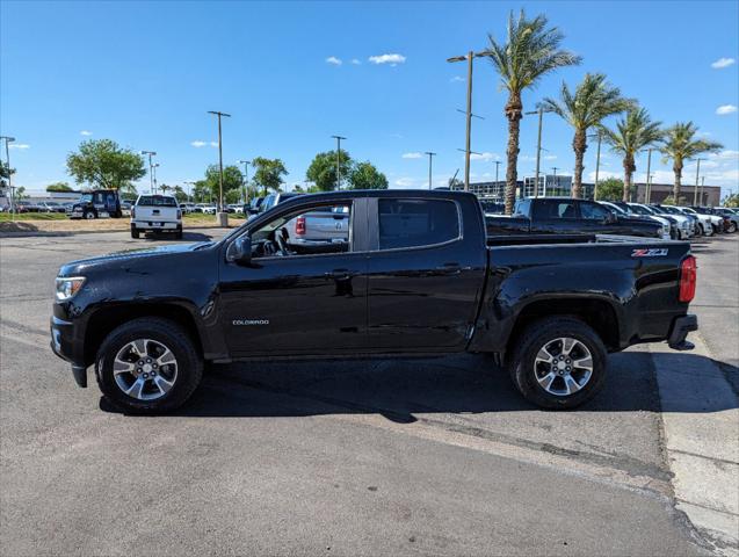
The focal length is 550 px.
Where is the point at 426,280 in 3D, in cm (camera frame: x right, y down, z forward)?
(47, 1, 452)

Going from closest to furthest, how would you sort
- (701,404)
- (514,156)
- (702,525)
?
1. (702,525)
2. (701,404)
3. (514,156)

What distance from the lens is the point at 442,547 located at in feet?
9.33

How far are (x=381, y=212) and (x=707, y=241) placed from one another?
96.9 ft

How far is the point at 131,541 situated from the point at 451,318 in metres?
2.80

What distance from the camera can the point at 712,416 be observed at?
183 inches

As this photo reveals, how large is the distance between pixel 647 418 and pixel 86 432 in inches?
179

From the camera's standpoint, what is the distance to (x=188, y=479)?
11.5 ft

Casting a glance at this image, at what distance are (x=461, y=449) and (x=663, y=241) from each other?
103 inches

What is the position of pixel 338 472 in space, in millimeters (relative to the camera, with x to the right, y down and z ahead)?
(-206, 1280, 3605)

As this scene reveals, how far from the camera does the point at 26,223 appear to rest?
3048cm

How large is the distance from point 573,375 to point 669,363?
2.13 m

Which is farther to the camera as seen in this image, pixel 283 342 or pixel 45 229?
pixel 45 229

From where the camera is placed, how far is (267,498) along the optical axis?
329 cm

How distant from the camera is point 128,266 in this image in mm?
4414

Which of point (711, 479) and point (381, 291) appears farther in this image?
point (381, 291)

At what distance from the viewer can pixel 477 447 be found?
13.1ft

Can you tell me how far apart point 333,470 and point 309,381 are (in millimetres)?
1834

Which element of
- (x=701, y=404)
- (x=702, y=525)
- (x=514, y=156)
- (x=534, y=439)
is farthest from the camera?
(x=514, y=156)

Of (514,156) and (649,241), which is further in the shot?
(514,156)

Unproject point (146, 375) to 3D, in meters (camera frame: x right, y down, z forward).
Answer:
(-1.84, 0.80, 4.53)

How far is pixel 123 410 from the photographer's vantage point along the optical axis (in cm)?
462

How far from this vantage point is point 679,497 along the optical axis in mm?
3398
